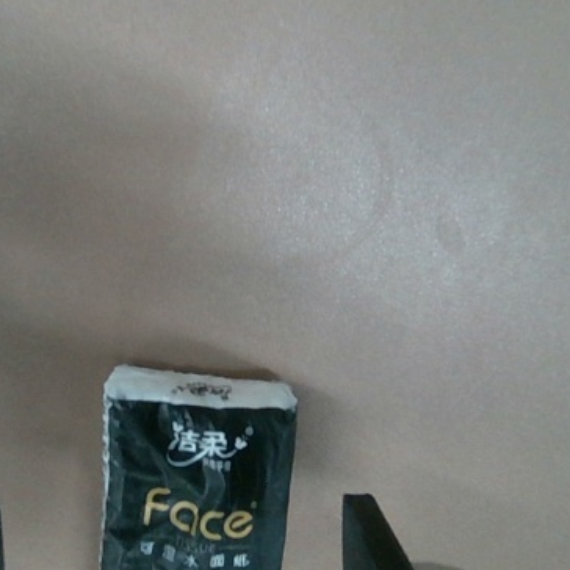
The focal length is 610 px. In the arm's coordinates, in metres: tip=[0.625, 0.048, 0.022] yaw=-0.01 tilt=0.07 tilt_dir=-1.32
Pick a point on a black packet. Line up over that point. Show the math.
Black packet: at (194, 519)
Going straight down, the gripper lands at: (172, 509)
Gap right in the image ~ 0.007 m
Gap up in the image ~ 0.000 m
Image right, in the arm's axes = (cos(yaw), sin(yaw)) = (cos(-0.01), sin(-0.01)) = (1.000, -0.010)
Image up, in the arm's axes = (-sin(yaw), cos(yaw)) = (0.010, 1.000)
Move = gap right * image right + gap up * image up = 0.007 * (1.000, -0.010) + 0.000 * (0.010, 1.000) = (0.007, 0.000) m
New position = tip + move = (0.625, 0.048) + (0.007, 0.000) = (0.632, 0.048) m
Length of the move = sqrt(0.007**2 + 0.000**2) = 0.007 m
Lined up to begin with (within 0.02 m)? 0.007 < 0.02, so yes
